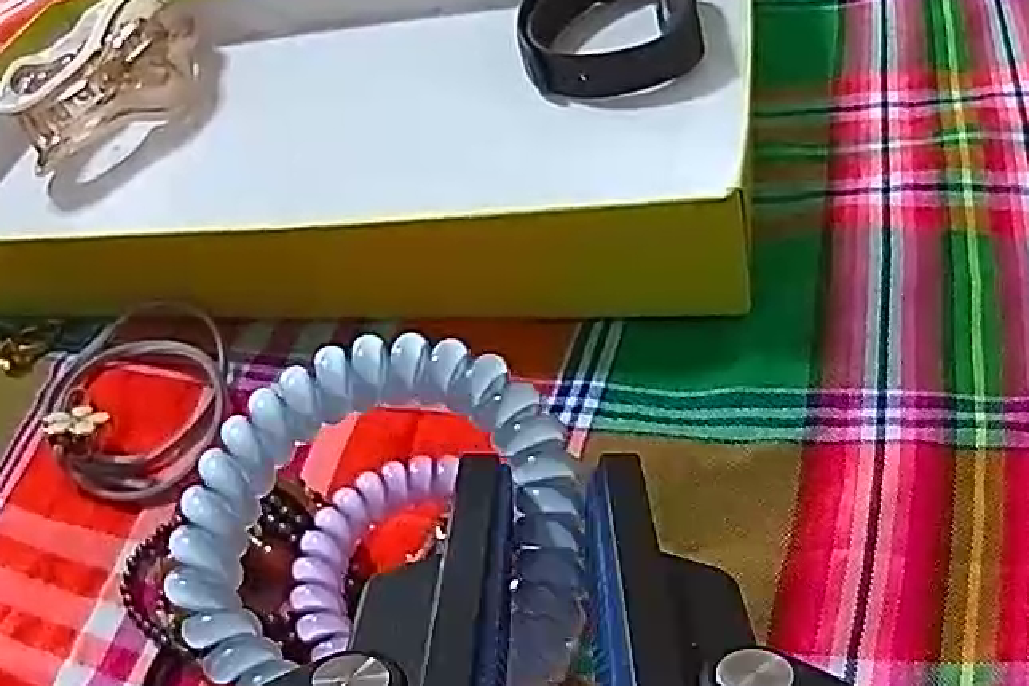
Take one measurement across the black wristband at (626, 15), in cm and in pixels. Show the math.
Actual span ≈ 5.4 cm
Endpoints: (519, 37), (696, 2)
Apparent span = √((696 − 519)² + (37 − 2)²) = 180 px
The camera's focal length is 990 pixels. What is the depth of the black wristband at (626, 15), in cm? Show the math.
Distance from the camera = focal length × actual span ÷ apparent span = 990 × 5.4 ÷ 180 = 29.7 cm
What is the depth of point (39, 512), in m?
0.207
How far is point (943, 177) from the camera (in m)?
0.223
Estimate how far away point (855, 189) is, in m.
0.228
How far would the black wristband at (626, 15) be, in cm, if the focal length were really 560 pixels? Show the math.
Distance from the camera = focal length × actual span ÷ apparent span = 560 × 5.4 ÷ 180 = 16.8 cm
